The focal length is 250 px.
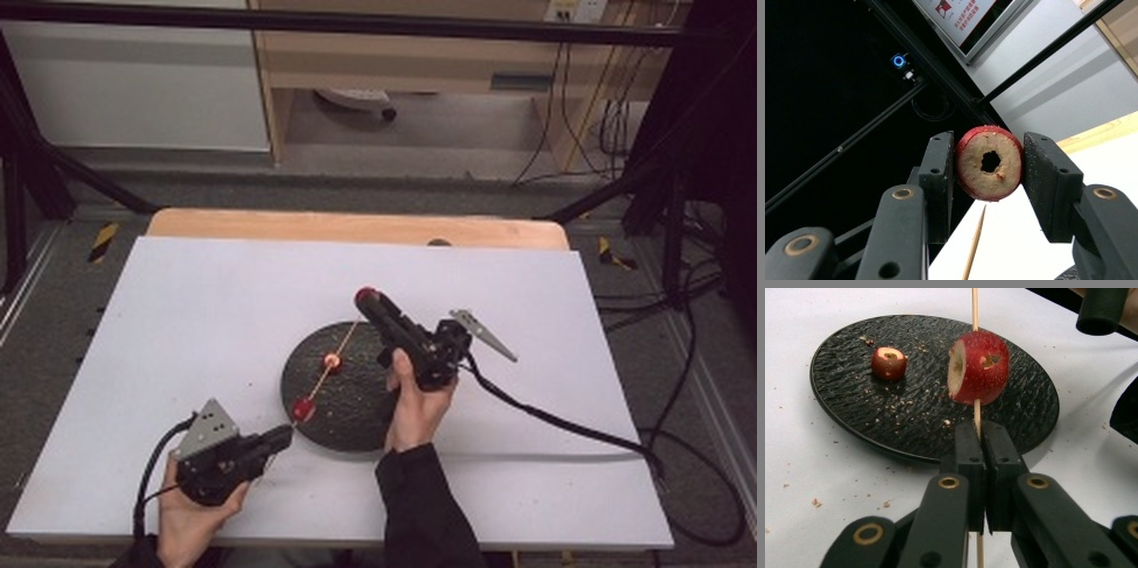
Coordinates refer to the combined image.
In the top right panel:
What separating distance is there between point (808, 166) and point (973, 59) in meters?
1.132

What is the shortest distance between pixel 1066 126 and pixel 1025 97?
1.053ft

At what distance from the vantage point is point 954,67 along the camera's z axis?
150.0 centimetres

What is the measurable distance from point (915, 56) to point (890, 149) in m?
0.543

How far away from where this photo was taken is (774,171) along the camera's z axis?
1119 millimetres

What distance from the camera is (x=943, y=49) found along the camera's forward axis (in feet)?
4.835

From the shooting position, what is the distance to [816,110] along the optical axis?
126.1 centimetres

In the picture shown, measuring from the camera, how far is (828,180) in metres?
1.190

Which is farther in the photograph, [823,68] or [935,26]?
[935,26]

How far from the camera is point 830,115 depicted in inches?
50.58

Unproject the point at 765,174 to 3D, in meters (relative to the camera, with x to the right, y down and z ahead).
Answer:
(-0.772, 0.144, 1.103)

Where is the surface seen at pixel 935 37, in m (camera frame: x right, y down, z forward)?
(-0.087, -0.590, 1.454)

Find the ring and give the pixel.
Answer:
[976,177]

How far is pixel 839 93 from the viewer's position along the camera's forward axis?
4.377ft

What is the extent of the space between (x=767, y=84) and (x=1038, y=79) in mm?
1403

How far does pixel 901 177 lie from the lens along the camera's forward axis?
4.508ft

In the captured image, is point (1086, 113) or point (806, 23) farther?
point (1086, 113)

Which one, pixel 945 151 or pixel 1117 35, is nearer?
pixel 945 151
